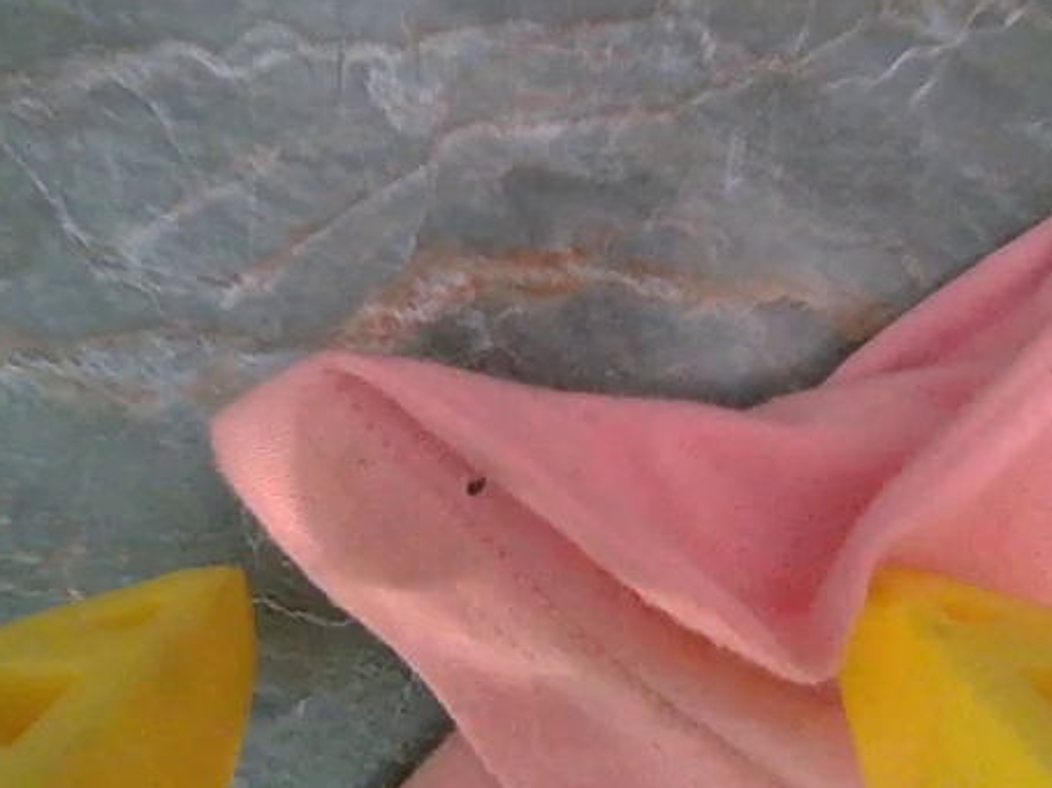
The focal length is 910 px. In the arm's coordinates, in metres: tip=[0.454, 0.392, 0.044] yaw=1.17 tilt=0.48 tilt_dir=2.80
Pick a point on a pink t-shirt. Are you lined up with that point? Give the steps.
Pink t-shirt: pixel (670, 529)
Going straight down, the gripper lands at: (544, 597)
Gap right in the image: about 0.013 m
Gap up in the image: about 0.007 m
Image right, in the arm's axes = (cos(yaw), sin(yaw)) = (cos(1.17), sin(1.17)) = (0.390, 0.921)
Image up, in the arm's axes = (-sin(yaw), cos(yaw)) = (-0.921, 0.390)
Move = gap right * image right + gap up * image up = 0.013 * (0.390, 0.921) + 0.007 * (-0.921, 0.390) = (-0.001, 0.015) m
Goal = tip + move = (0.454, 0.392) + (-0.001, 0.015) = (0.453, 0.407) m
Distance to move = sqrt((-0.001)^2 + 0.015^2) = 0.015 m
Lined up (within 0.02 m)? 0.015 < 0.02, so yes
